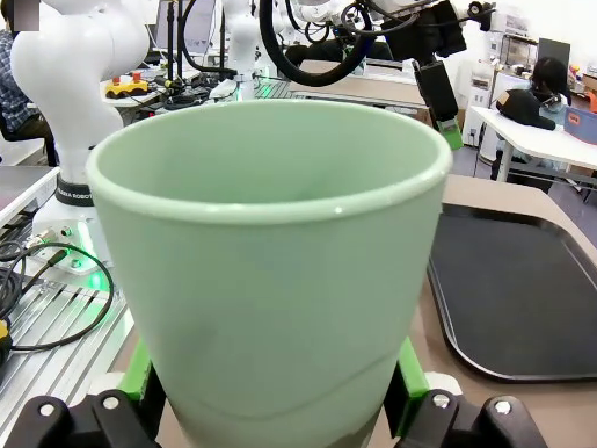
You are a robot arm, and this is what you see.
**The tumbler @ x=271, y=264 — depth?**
Around 6.2 cm

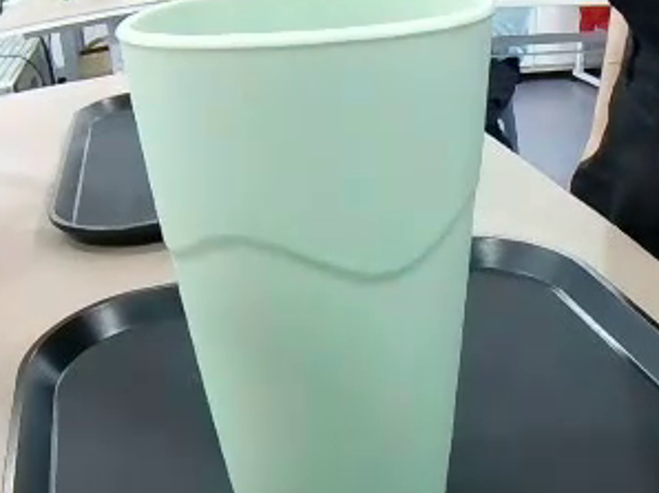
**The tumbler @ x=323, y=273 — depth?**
Around 18.0 cm

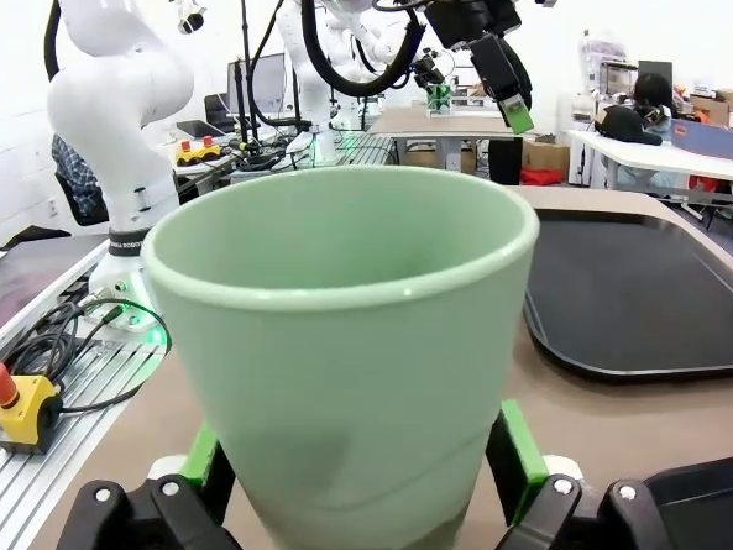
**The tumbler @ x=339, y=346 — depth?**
Around 6.3 cm

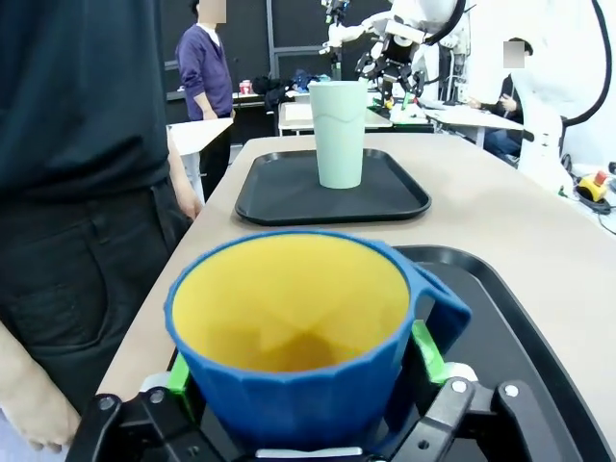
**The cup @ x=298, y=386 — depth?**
Around 7.6 cm

